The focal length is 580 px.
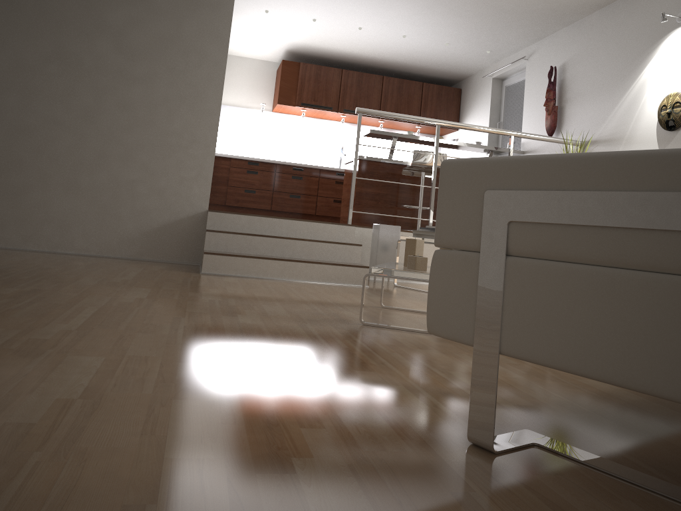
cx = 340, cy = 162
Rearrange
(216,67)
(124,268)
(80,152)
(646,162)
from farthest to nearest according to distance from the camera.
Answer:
1. (216,67)
2. (80,152)
3. (124,268)
4. (646,162)

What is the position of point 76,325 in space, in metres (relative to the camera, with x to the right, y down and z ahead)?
(-0.86, 0.53, 1.89)

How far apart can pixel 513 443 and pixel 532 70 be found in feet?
20.3

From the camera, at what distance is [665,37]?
4.84 m

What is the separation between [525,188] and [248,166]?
22.7 ft

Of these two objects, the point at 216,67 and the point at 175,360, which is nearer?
the point at 175,360

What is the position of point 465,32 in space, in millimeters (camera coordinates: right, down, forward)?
(1440, -1501, 6725)

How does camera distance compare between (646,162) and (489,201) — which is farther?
(489,201)

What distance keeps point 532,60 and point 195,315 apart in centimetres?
566

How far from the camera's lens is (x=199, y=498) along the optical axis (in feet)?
2.68

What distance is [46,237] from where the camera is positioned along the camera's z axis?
4.51m

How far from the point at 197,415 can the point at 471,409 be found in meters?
0.54

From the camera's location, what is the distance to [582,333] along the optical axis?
999 mm

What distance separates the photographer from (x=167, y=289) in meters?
3.04

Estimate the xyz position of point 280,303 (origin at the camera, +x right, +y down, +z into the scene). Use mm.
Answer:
(-301, 711, 2941)

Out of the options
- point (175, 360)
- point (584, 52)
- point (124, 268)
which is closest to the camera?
point (175, 360)

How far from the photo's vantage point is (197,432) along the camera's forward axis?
3.49 feet

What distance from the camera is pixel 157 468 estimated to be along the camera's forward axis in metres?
0.90

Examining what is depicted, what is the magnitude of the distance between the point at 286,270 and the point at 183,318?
77.4 inches

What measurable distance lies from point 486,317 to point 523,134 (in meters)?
4.68

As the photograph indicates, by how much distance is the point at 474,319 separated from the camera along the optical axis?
1.18 metres

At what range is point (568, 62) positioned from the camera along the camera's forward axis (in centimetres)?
615

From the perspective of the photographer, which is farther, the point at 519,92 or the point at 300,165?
the point at 300,165
